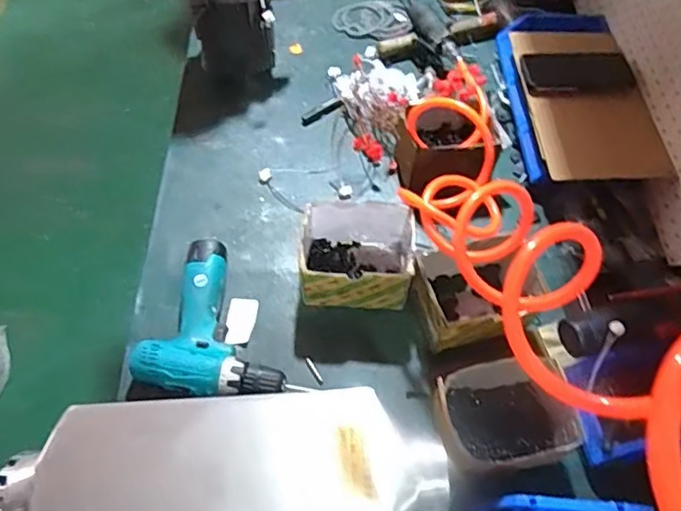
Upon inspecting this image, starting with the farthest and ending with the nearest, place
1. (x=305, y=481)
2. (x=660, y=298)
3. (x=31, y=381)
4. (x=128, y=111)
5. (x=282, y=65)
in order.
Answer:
(x=128, y=111) > (x=31, y=381) > (x=282, y=65) > (x=660, y=298) > (x=305, y=481)

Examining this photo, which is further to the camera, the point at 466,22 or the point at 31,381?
the point at 31,381

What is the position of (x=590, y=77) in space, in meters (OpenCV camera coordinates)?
(0.389, -0.277, 0.883)

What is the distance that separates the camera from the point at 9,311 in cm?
153.5

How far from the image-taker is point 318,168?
35.21 inches

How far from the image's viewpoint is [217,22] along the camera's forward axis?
924 millimetres

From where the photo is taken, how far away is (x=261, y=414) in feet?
1.648

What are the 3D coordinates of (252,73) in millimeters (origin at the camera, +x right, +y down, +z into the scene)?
(-153, -317, 1007)

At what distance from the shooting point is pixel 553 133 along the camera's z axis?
87.8 centimetres

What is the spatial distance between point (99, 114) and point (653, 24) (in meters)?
1.683

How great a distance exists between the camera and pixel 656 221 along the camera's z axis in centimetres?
83.4

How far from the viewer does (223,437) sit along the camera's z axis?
494 mm

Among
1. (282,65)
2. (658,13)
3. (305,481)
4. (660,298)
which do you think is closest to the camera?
(305,481)

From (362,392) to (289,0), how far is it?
89.6 cm

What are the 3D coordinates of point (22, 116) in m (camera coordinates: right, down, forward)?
(-1.079, -0.474, 1.986)

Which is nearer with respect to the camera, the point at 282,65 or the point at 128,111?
the point at 282,65

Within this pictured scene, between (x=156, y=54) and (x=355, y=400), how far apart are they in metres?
1.928

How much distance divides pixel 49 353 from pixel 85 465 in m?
1.218

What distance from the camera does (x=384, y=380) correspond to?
731mm

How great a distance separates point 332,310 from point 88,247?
3.596ft

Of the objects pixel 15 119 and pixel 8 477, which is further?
pixel 15 119

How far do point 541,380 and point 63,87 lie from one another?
2.110 m

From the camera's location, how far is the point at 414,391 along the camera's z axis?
729 mm
